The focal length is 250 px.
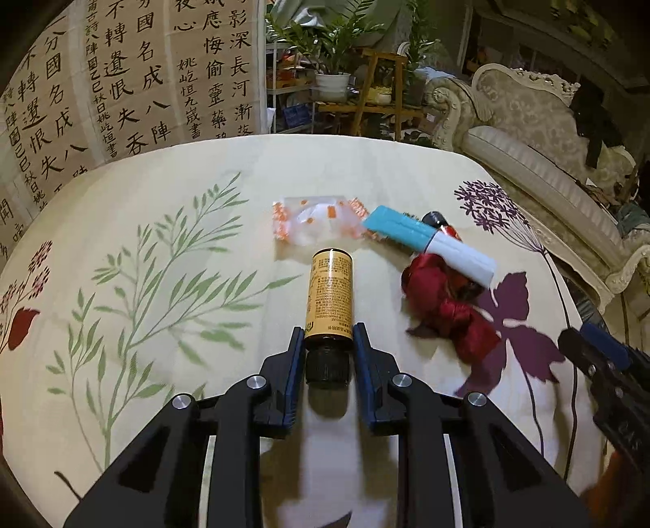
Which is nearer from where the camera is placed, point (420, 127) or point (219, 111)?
point (219, 111)

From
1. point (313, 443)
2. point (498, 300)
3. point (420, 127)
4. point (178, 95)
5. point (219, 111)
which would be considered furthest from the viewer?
point (420, 127)

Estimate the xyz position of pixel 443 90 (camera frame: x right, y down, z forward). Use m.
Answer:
(0.676, -1.069, 1.052)

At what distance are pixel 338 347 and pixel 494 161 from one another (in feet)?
4.877

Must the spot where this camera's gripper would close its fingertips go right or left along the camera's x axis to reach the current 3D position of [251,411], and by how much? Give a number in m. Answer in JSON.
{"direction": "left", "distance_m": 0.023}

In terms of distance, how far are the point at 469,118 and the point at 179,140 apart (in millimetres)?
1458

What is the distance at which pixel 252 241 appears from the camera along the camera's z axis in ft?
0.561

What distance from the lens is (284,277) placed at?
15.2 cm

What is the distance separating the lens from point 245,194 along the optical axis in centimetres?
20.7

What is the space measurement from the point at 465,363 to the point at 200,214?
0.224m

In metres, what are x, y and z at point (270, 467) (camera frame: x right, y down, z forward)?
(-0.026, 0.088, 0.085)

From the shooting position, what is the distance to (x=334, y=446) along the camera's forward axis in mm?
94

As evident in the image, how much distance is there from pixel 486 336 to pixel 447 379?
3.2cm

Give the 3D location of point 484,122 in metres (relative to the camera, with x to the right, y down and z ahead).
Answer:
(1.054, -1.013, 1.199)

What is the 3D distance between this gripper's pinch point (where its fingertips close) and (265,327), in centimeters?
3.4

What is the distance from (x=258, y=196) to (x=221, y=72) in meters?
0.773

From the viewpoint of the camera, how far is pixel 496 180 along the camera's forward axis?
3.739ft

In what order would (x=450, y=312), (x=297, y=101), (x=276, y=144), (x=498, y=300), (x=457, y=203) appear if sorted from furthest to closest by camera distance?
(x=297, y=101)
(x=276, y=144)
(x=457, y=203)
(x=498, y=300)
(x=450, y=312)

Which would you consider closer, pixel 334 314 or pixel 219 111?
pixel 334 314

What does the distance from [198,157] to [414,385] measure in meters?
0.324

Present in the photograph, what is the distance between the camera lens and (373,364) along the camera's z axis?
0.089 m

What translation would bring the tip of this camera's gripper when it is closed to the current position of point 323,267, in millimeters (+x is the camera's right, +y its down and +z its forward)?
(-2, -38, 4)

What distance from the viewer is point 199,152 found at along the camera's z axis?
0.268m

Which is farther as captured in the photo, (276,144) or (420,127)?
(420,127)

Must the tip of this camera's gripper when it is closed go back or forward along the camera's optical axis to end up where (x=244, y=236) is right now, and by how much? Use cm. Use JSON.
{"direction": "forward", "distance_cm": 4.3}

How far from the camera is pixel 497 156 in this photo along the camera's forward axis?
40.81 inches

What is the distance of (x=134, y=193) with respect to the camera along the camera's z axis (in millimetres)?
212
